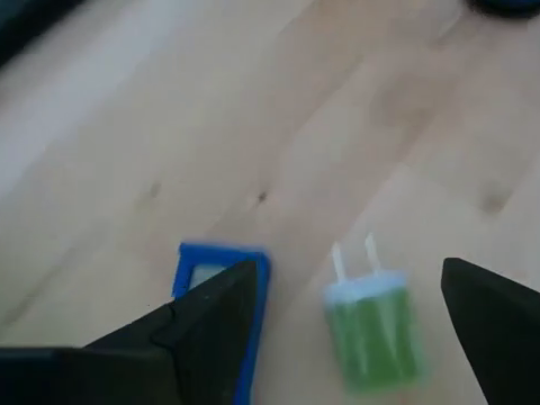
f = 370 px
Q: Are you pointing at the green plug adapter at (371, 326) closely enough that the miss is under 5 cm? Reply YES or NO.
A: YES
